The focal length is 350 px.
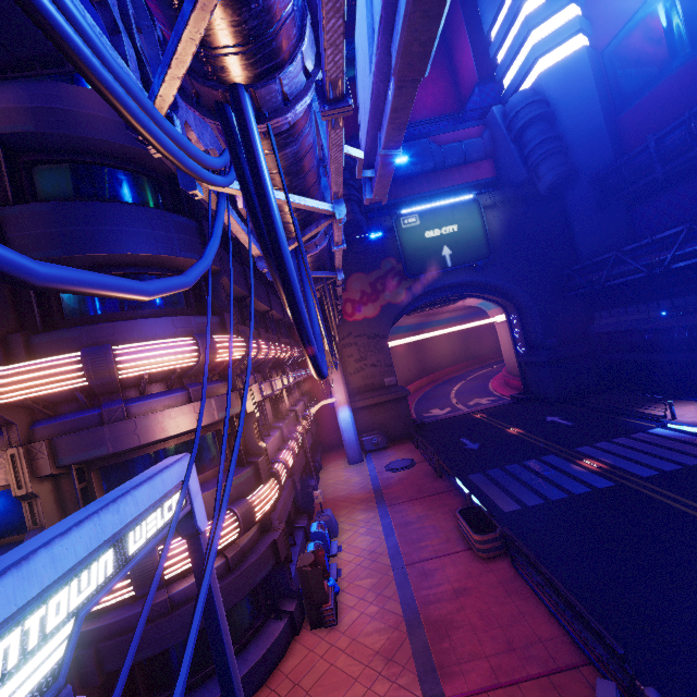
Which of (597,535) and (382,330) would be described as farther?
(382,330)

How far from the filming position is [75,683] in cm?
746

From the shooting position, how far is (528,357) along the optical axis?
3184cm

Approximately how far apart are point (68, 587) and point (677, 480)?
65.3 ft

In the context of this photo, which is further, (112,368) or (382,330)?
(382,330)

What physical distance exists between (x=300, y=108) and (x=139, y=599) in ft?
34.9

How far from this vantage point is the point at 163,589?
8.41m

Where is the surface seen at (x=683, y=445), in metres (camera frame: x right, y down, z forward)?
(16.46, 4.79, 17.12)

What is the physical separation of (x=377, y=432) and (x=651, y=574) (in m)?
19.0

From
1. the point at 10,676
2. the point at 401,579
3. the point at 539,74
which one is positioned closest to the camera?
the point at 10,676

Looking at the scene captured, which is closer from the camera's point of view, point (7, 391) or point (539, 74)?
point (7, 391)

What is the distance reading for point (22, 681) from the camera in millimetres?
2035

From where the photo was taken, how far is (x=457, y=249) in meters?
29.5

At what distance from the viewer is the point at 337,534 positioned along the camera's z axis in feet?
52.1

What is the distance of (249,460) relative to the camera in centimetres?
1077

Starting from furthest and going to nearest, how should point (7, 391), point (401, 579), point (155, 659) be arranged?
point (401, 579) → point (155, 659) → point (7, 391)

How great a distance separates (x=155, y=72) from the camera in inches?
163

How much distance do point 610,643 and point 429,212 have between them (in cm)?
2846

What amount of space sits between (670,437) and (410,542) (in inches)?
608

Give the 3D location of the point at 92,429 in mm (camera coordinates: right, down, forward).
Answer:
(-5876, 1859, 7984)

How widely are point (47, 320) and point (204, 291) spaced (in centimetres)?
377

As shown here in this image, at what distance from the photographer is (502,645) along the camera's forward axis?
876 cm

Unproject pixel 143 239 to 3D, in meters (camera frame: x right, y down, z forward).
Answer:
(-5.35, -2.85, 9.08)
